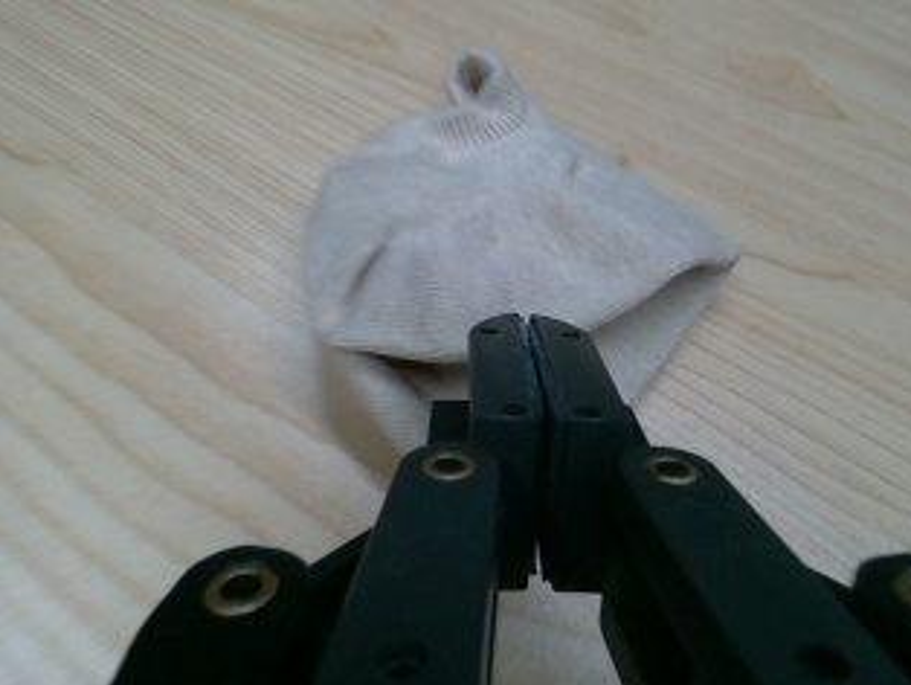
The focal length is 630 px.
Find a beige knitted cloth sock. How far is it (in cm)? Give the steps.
Pixel: (483, 222)
Opposite edges: (357, 442), (591, 150)
Size in pixels = sqrt((591 - 357)^2 + (442 - 150)^2) = 374 px
Actual size: about 8.3 cm
Distance from the camera = focal length * actual size / size in pixels = 630 * 8.3 / 374 = 14.0 cm
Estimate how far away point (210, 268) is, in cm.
14.4
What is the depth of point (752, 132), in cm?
18.5
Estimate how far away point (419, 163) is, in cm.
13.9
